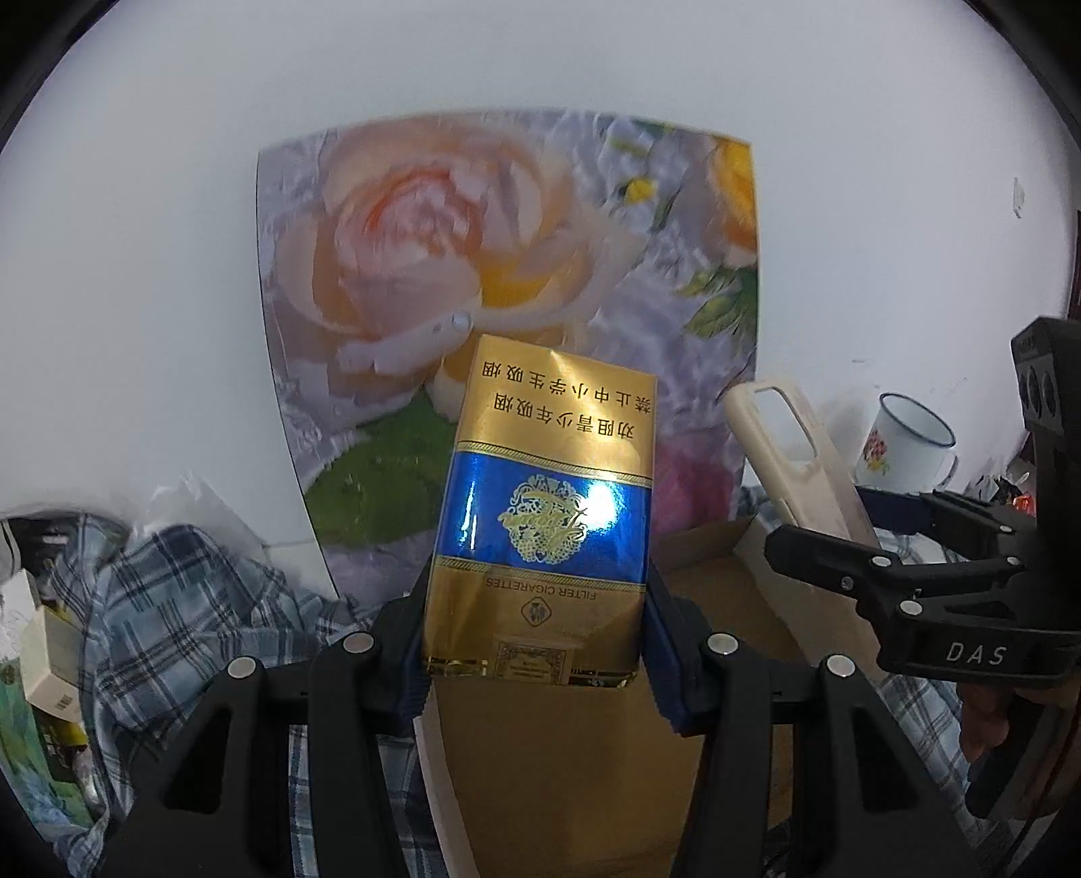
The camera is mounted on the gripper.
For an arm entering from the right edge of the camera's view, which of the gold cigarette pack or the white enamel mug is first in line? The white enamel mug.
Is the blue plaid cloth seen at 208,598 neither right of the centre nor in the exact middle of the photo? Yes.
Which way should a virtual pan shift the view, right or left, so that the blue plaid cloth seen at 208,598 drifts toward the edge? Right.
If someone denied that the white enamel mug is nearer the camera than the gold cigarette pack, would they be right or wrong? Right.
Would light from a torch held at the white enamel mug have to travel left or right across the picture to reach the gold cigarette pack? Left.
